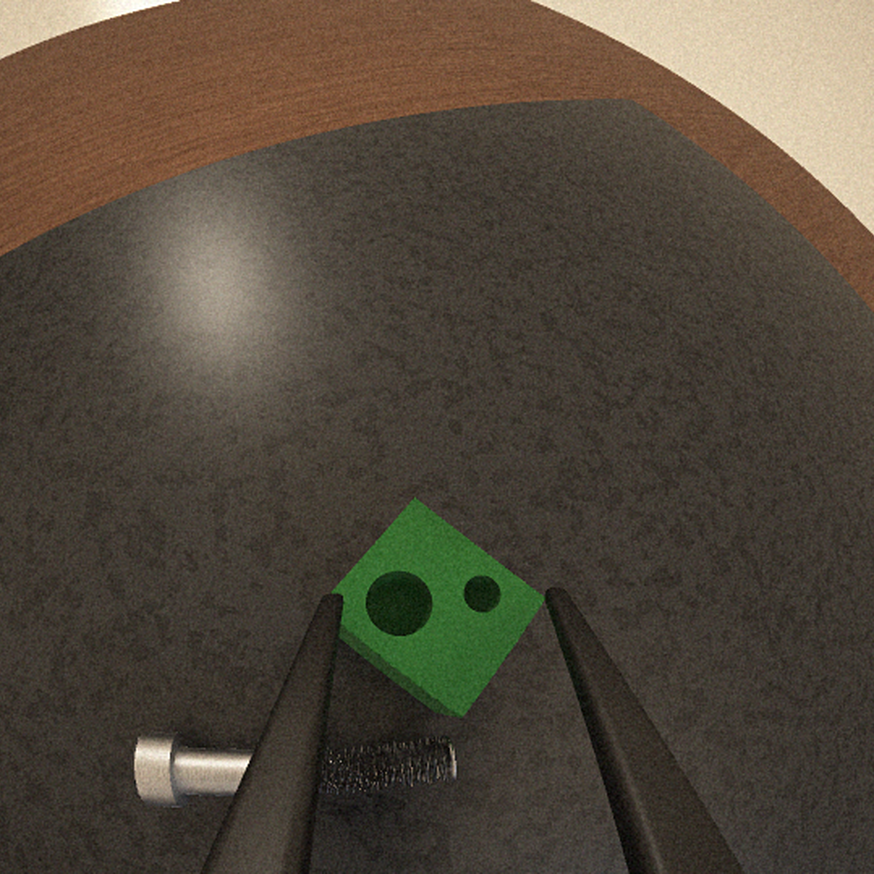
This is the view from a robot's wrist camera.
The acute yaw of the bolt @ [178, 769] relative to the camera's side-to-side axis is 8°.
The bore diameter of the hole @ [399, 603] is 0.023 m.
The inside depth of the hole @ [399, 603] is 0.021 m.
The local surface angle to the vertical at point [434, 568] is 90°.
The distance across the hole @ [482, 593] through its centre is 0.014 m.
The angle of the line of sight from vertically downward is 31°.
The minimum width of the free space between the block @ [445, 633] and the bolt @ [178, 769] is 0.009 m.
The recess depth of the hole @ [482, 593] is 0.014 m.
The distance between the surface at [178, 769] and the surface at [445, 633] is 0.112 m.
